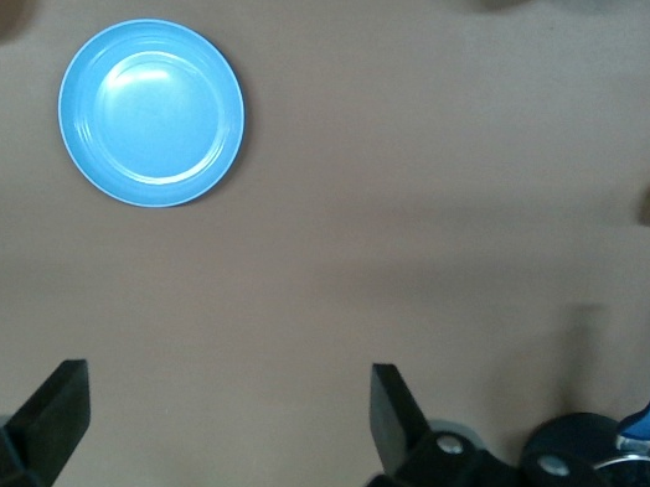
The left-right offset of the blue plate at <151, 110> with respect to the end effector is 4.4 inches to the left.
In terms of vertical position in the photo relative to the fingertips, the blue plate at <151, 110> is further up.
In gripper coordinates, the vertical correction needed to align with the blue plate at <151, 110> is 4.5 inches up.
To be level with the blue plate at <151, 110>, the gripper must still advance 15.2 inches.
